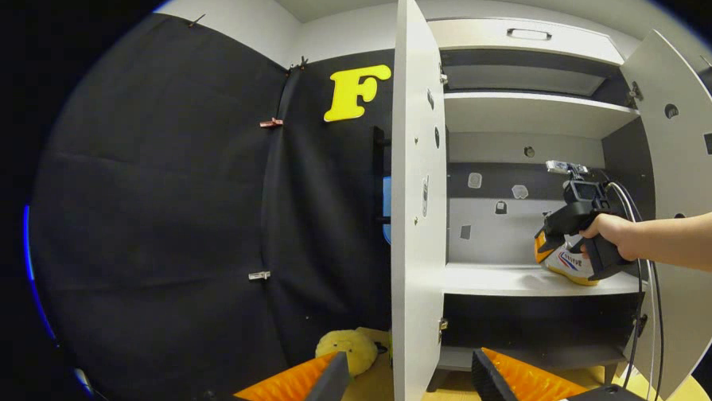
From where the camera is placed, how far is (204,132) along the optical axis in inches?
31.23

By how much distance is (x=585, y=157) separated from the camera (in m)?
0.515

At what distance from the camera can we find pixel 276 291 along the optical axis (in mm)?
988

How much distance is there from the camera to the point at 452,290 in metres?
0.427

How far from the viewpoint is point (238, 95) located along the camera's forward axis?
92.3 cm

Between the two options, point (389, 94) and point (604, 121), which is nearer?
point (604, 121)

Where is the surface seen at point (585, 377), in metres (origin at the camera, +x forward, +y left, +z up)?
(0.272, -0.546, -0.486)

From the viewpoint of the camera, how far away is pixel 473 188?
0.685 meters

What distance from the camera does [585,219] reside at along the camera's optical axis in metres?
0.254

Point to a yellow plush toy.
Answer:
[348, 348]

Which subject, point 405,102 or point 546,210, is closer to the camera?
point 405,102

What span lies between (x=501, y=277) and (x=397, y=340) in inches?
14.48

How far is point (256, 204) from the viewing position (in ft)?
3.298

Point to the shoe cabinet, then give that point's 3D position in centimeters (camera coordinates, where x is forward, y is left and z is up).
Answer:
(534,184), at (59.4, -50.1, 6.8)

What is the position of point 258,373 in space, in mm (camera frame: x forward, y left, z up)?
(772, 460, -775)

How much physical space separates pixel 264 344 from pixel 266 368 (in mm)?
129

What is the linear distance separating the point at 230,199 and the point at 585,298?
1257mm

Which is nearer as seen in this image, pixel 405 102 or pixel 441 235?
pixel 405 102

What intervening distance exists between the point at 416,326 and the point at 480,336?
0.373m
